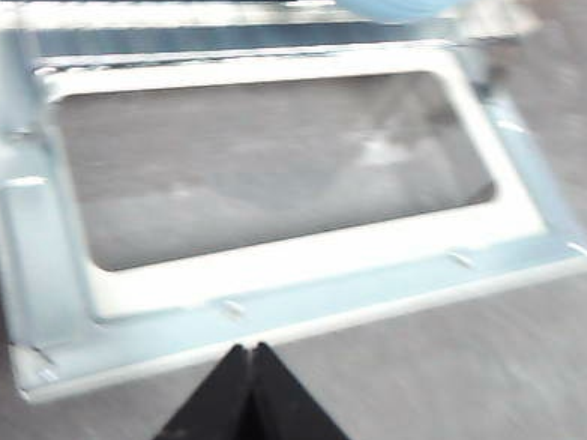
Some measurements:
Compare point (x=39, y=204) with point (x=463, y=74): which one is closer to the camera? point (x=39, y=204)
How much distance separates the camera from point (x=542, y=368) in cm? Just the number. 38.3
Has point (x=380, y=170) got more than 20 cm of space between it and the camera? yes
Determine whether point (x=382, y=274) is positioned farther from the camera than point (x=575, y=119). no
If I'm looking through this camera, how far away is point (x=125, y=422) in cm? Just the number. 28.8
